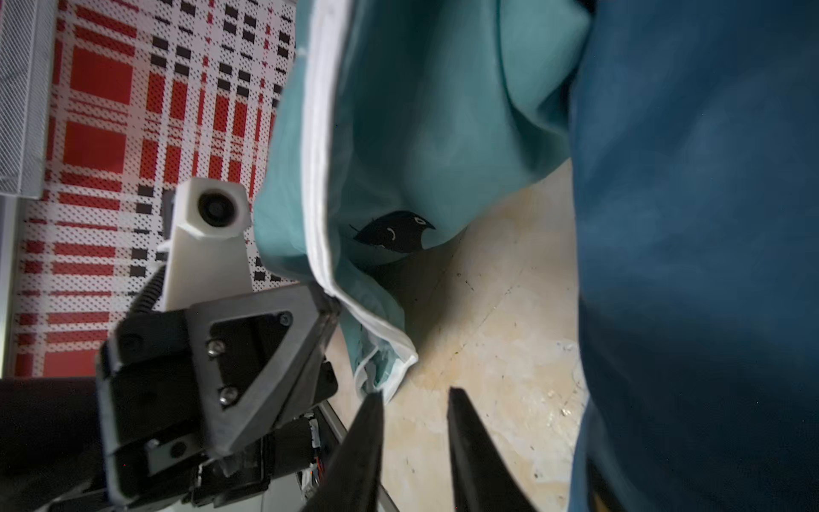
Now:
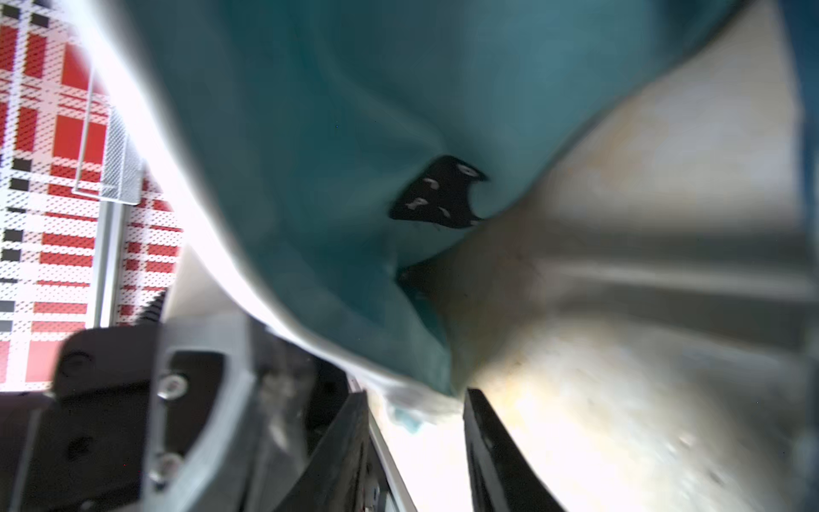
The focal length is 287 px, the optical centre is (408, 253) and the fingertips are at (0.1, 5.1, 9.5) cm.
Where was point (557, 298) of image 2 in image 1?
[483, 306]
